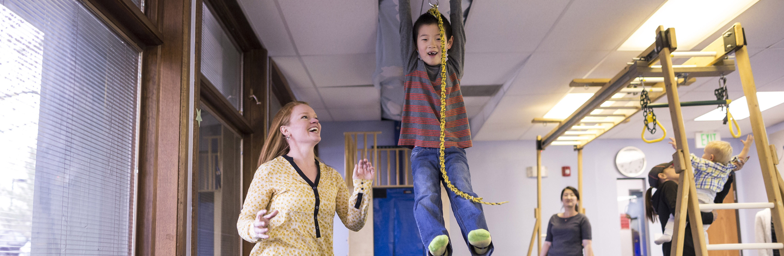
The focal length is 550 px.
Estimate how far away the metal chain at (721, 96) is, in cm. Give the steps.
Edge pixels: (720, 76), (725, 124)
True size ≈ 31.8 cm
Size in pixels = sqrt((725 - 720)^2 + (124 - 76)^2) = 48 px
Depth = focal length * true size / size in pixels = 550 * 31.8 / 48 = 364.4 cm
